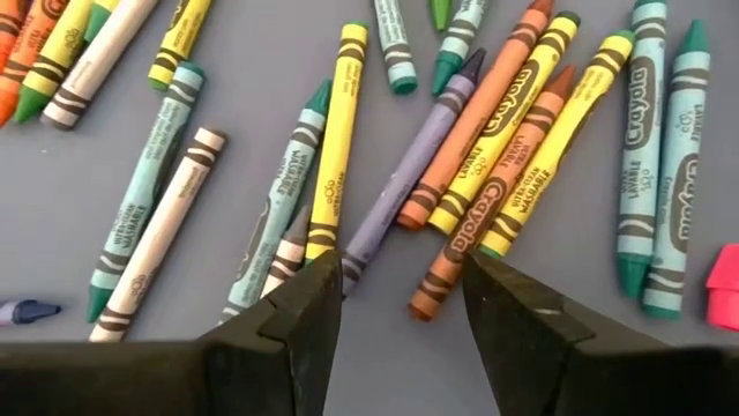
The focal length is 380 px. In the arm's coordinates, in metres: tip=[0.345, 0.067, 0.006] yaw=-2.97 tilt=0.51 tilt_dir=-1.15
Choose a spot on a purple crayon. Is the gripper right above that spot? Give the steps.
Purple crayon: at (407, 173)
Spot straight below the gripper: (407, 268)
Offset right in the picture ≈ 0.001 m
Offset up in the picture ≈ 0.029 m
Picture right, in the arm's axes = (cos(yaw), sin(yaw)) = (cos(-2.97), sin(-2.97)) = (-0.985, -0.171)
Picture up, in the arm's axes = (-sin(yaw), cos(yaw)) = (0.171, -0.985)
Move = offset right × picture right + offset up × picture up = 0.001 × (-0.985, -0.171) + 0.029 × (0.171, -0.985) = (0.004, -0.029) m
Target = tip + move = (0.345, 0.067) + (0.004, -0.029) = (0.349, 0.038) m
Distance to move = √(0.004² + (-0.029)²) = 0.029 m
Lined up (within 0.02 m)? 0.029 ≥ 0.02, so no
